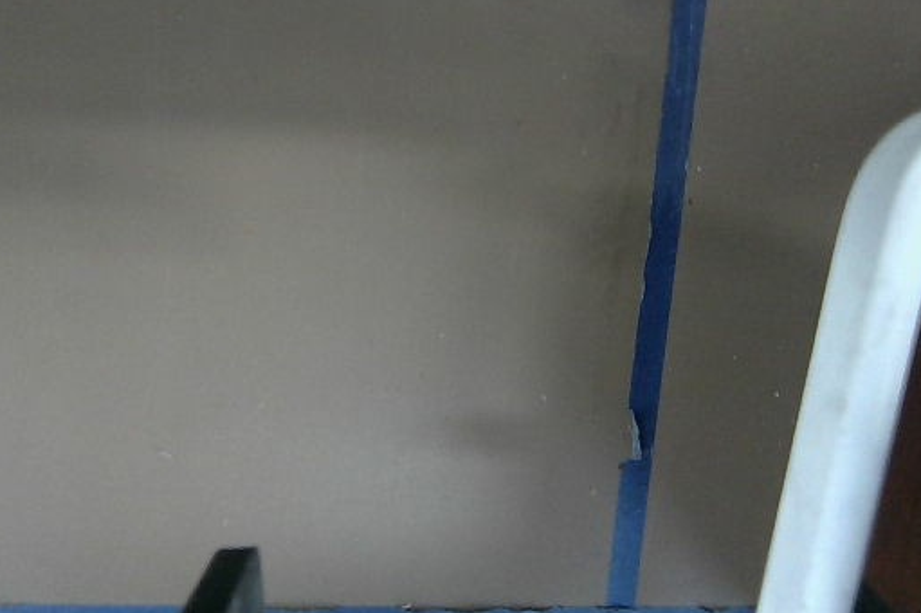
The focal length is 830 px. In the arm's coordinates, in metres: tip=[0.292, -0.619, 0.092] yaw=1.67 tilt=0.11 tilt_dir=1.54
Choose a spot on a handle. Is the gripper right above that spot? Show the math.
Handle: at (876, 363)
Where the gripper would land: (455, 413)
Error right in the image ≈ 0.041 m
Error up in the image ≈ 0.049 m
Image right, in the arm's axes = (cos(yaw), sin(yaw)) = (cos(1.67), sin(1.67)) = (-0.099, 0.995)
Image up, in the arm's axes = (-sin(yaw), cos(yaw)) = (-0.995, -0.099)
Move = error right × image right + error up × image up = 0.041 × (-0.099, 0.995) + 0.049 × (-0.995, -0.099) = (-0.053, 0.036) m
New position = tip + move = (0.292, -0.619) + (-0.053, 0.036) = (0.239, -0.583) m
Length of the move = √((-0.053)² + 0.036²) = 0.064 m
Lined up (within 0.02 m)? 0.064 ≥ 0.02, so no
